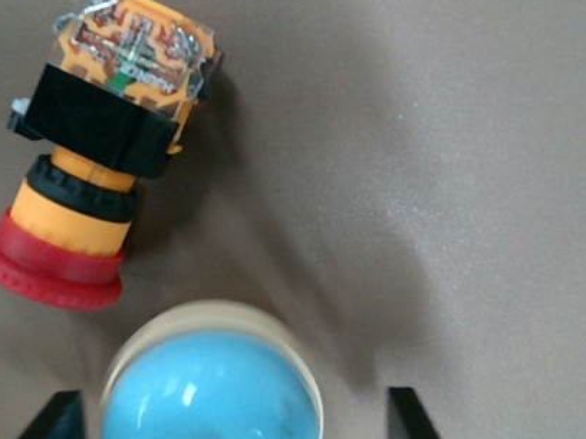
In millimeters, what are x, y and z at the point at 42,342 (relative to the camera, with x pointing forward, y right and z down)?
(168, -77, 38)

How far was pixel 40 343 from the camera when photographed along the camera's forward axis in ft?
0.550

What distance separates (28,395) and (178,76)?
11.2 cm

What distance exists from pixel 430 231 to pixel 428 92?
0.131ft

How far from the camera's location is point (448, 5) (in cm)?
15.0

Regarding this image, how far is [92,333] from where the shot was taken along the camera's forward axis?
168 mm

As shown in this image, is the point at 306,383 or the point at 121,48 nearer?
the point at 121,48

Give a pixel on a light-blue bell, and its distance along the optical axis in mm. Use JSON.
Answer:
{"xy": [211, 428], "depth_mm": 134}

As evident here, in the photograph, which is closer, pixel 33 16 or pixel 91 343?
pixel 33 16

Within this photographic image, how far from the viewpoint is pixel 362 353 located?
17.1 cm

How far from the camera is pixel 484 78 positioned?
0.155 meters

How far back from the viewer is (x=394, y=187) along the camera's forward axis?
16.0 centimetres

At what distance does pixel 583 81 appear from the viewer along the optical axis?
15.5 cm

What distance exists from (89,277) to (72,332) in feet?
0.133

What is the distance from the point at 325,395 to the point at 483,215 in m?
0.072

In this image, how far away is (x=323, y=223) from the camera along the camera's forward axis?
0.162 metres

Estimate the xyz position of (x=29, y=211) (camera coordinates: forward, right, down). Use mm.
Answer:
(130, -63, -2)

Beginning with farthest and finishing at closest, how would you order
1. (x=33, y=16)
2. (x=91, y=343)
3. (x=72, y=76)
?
(x=91, y=343), (x=33, y=16), (x=72, y=76)
